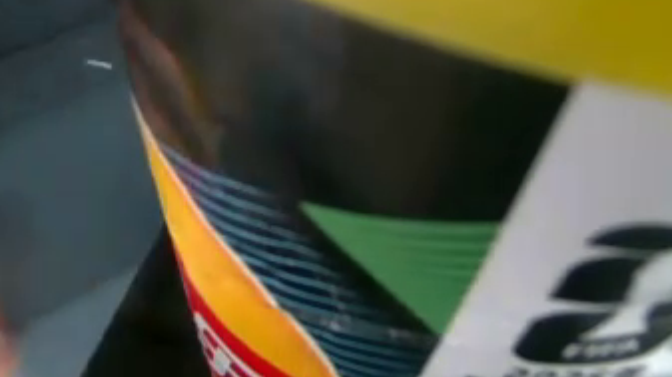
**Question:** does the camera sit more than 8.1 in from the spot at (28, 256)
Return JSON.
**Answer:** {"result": true}

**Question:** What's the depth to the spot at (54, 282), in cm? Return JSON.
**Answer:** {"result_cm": 36.7}

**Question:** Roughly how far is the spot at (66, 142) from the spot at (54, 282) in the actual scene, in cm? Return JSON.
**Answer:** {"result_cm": 10.7}

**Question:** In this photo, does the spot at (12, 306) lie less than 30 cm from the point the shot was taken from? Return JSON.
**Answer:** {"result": false}

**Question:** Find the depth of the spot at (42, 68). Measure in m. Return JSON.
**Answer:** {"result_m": 0.443}

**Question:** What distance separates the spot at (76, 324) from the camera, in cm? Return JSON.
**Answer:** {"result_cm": 35.2}

